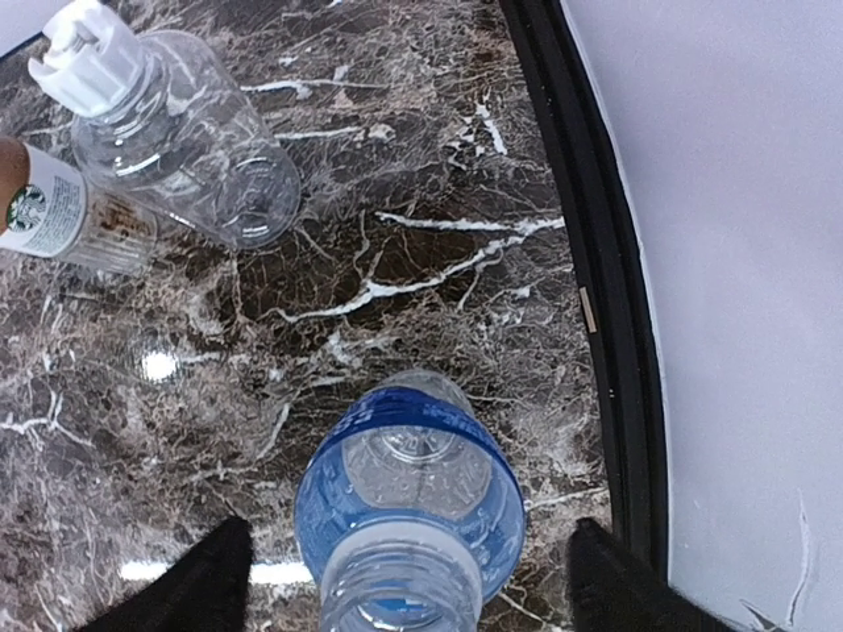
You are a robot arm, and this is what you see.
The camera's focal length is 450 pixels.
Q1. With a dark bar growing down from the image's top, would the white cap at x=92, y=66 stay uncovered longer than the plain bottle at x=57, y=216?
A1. no

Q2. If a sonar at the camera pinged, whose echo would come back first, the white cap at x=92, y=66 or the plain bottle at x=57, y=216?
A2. the white cap

